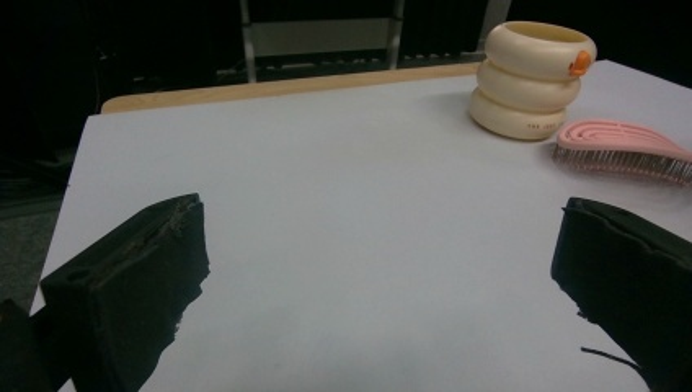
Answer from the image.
- If you ran np.flipud on the photo, which side would the cup appear on, right or left?
- Right
- Suppose the arm on whichever side of the frame is closer handles the cup. Is that the left-side arm?
- No
